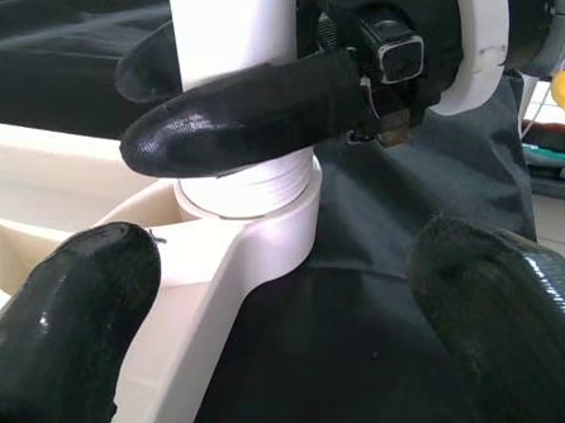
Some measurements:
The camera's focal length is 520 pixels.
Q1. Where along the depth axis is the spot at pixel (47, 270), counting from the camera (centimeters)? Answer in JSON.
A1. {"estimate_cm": 6.9}

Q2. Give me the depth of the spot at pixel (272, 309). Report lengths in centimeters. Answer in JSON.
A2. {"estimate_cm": 19.4}

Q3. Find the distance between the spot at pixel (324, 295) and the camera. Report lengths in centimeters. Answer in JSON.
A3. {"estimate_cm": 20.1}

